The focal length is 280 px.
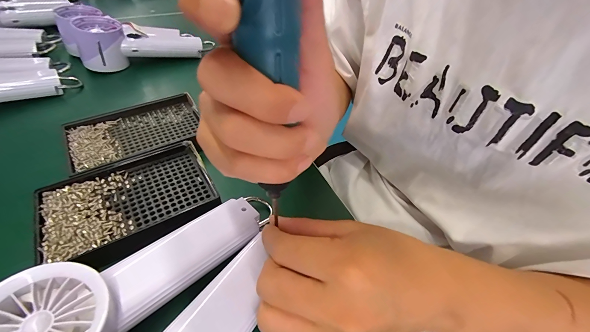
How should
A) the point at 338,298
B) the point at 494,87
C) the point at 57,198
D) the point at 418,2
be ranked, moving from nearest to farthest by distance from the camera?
1. the point at 338,298
2. the point at 494,87
3. the point at 418,2
4. the point at 57,198

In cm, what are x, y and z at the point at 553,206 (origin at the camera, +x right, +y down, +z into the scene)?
(20.8, 3.2, 22.2)

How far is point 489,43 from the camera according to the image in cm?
18.4

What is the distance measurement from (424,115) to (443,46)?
61 mm

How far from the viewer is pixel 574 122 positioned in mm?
177

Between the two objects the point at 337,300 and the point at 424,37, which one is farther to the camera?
the point at 424,37

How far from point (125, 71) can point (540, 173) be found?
1.773ft

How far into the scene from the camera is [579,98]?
0.169 m

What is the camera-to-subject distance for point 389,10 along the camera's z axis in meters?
0.241

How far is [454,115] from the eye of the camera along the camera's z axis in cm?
22.8

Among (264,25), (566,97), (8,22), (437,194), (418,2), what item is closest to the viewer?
(264,25)

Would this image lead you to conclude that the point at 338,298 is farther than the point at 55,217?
No

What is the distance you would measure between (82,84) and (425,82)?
454 millimetres

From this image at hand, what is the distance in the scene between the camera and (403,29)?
0.786 feet

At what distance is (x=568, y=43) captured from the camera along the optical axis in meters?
0.158

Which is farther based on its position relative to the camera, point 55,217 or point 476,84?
point 55,217

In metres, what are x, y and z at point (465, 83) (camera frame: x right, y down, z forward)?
(0.130, -0.063, 0.209)

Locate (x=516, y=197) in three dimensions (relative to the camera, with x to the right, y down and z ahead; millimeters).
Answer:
(196, 28, 243)

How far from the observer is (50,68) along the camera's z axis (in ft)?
1.250

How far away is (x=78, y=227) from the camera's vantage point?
22.6cm

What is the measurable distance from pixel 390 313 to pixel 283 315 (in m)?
0.060

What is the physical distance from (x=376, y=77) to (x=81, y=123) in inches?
12.99

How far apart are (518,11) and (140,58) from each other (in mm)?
486
